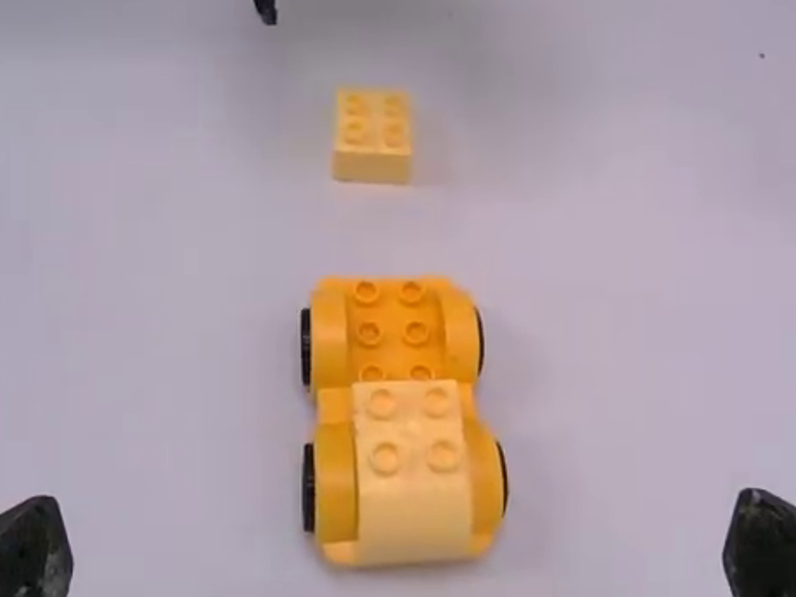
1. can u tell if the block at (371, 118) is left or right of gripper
Left.
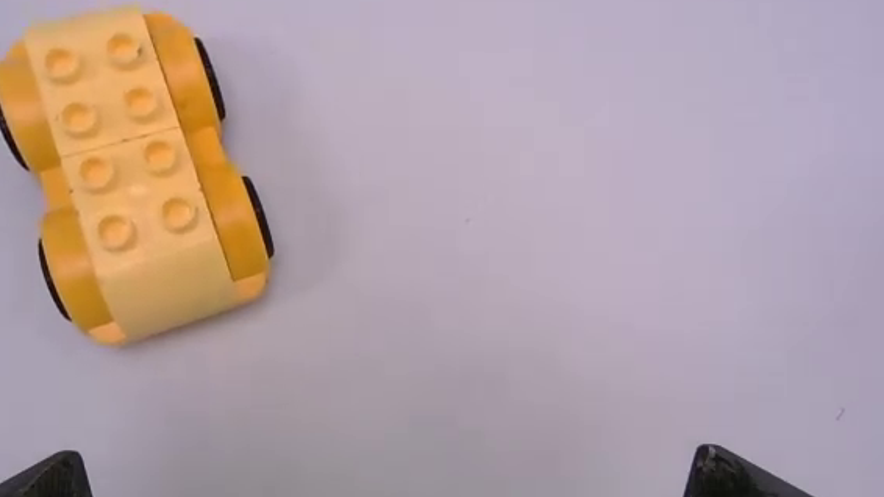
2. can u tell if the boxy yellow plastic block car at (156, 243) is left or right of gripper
Left.
